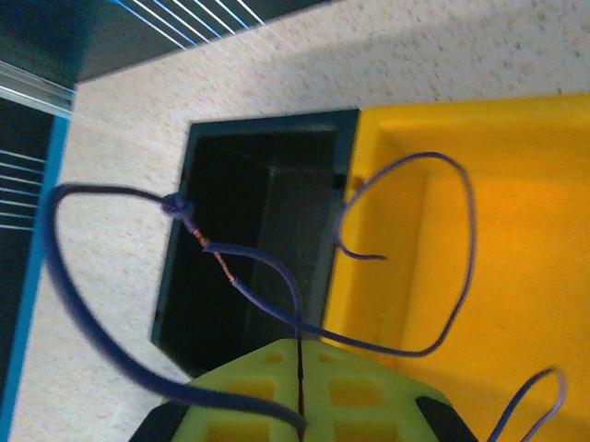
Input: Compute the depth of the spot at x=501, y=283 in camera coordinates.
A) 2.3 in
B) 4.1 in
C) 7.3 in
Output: C
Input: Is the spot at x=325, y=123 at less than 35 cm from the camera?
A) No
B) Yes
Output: B
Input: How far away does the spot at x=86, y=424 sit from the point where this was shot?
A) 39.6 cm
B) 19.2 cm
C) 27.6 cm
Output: A
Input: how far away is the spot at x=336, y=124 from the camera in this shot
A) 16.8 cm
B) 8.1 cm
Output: A
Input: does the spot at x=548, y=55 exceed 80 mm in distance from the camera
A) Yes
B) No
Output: A
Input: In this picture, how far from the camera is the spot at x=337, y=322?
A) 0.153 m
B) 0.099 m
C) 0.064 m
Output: A
